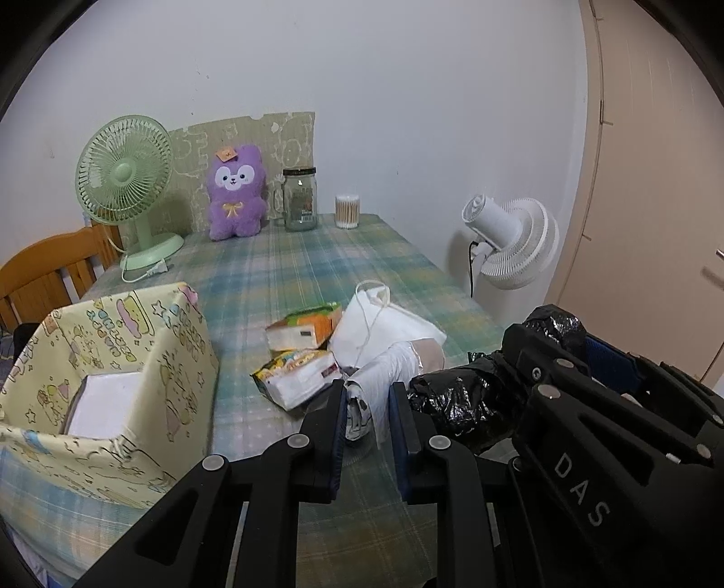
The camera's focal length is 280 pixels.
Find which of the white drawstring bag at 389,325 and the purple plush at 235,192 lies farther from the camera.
The purple plush sits farther back.
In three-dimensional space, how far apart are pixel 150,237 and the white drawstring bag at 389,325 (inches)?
Roughly 23.4 in in a straight line.
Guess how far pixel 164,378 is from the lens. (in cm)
Pixel 164,378 sits about 13.1 cm away.
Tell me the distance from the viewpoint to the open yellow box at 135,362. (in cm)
Approximately 20.6 cm.
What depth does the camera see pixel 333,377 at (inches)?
About 7.8 in from the camera.
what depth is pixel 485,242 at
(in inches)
Approximately 27.5 in.
